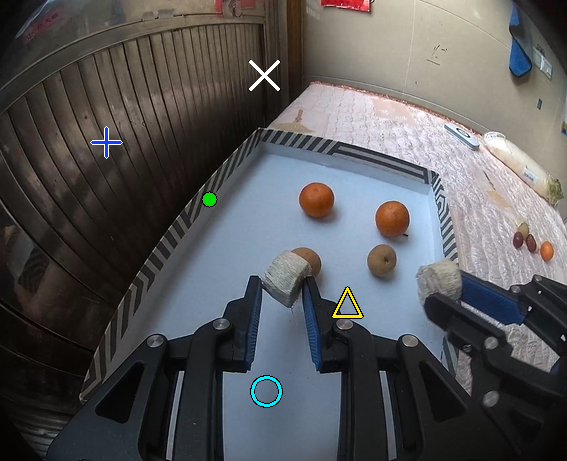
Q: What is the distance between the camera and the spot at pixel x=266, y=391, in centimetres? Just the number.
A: 11.5
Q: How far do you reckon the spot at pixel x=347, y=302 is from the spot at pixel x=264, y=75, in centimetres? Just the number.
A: 59.5
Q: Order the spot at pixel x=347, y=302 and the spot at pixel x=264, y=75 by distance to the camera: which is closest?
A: spot at pixel x=347, y=302
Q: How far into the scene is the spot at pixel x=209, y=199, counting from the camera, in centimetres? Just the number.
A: 19.2
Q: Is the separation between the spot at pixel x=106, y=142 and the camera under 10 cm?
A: No.
